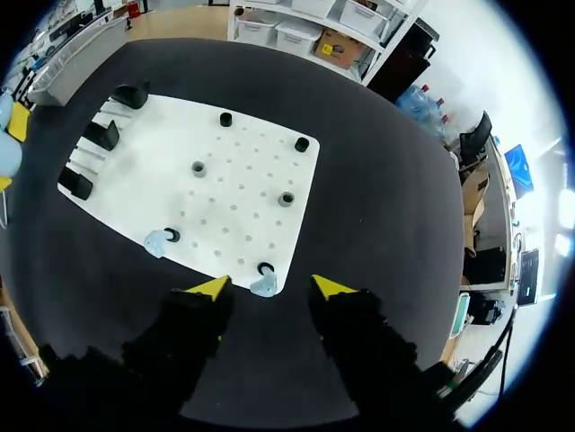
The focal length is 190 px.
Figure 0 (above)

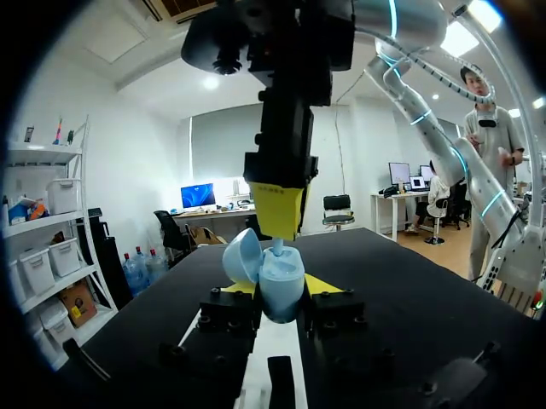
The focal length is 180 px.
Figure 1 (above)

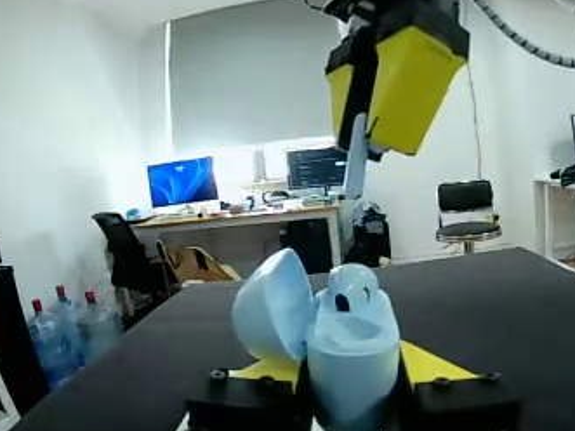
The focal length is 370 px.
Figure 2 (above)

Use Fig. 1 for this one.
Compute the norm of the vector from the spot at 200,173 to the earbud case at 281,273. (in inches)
123.7 inches

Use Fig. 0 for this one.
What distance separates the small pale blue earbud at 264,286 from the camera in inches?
4.5 inches

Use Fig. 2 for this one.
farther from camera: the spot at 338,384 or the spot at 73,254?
the spot at 73,254

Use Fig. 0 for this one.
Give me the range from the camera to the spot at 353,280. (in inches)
6.5 inches

